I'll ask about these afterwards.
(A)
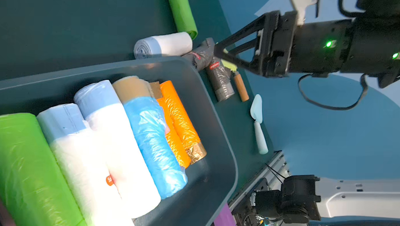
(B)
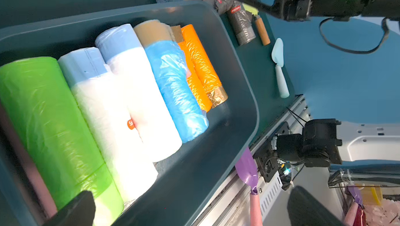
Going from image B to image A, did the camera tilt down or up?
Up.

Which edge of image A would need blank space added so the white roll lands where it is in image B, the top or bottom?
Bottom.

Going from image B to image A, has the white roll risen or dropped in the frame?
Dropped.

